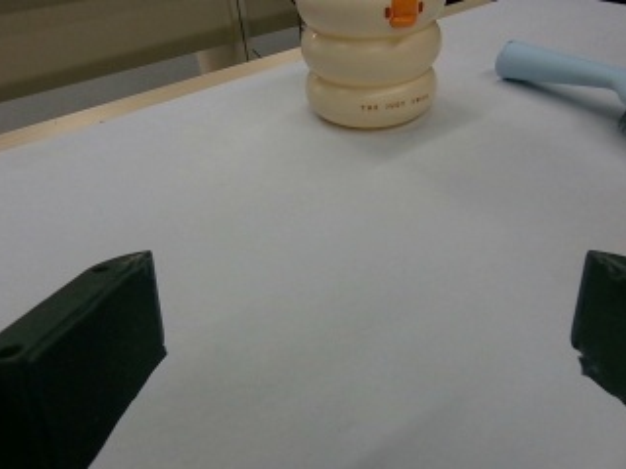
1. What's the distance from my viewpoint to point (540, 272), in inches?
8.1 in
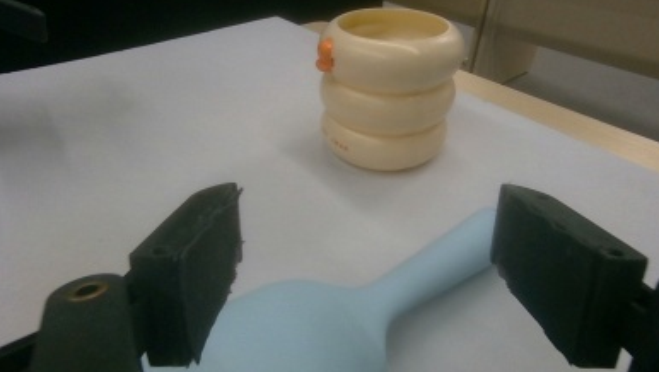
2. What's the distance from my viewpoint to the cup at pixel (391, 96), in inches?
9.9 in
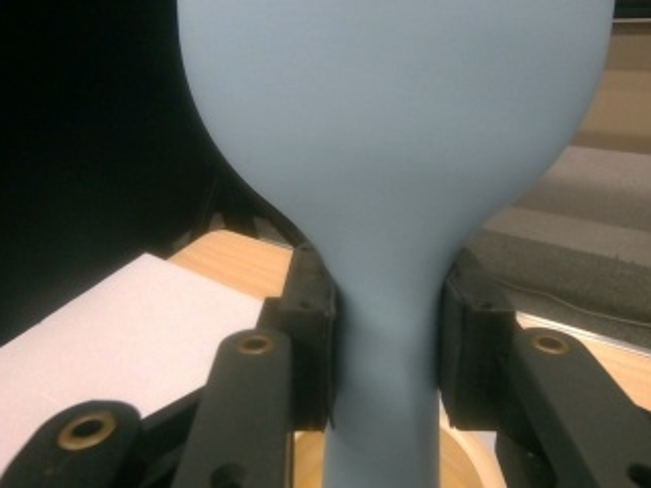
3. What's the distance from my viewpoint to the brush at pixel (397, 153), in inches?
2.8 in
